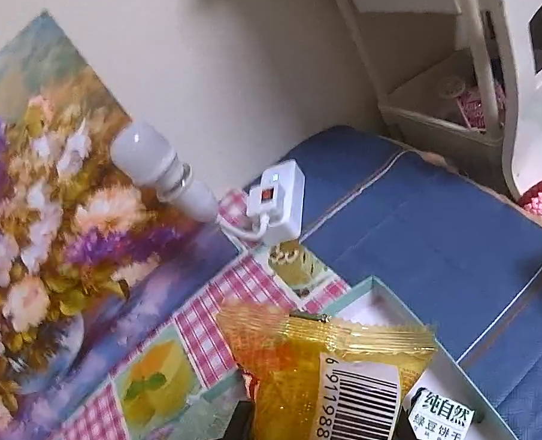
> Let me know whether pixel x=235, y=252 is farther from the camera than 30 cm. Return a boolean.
True
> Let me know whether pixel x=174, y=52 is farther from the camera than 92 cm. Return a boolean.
False
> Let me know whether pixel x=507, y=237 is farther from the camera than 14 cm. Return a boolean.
True
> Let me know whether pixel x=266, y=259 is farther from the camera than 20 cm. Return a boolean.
True
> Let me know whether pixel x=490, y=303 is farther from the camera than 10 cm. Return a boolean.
True
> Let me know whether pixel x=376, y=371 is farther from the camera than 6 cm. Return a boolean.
True
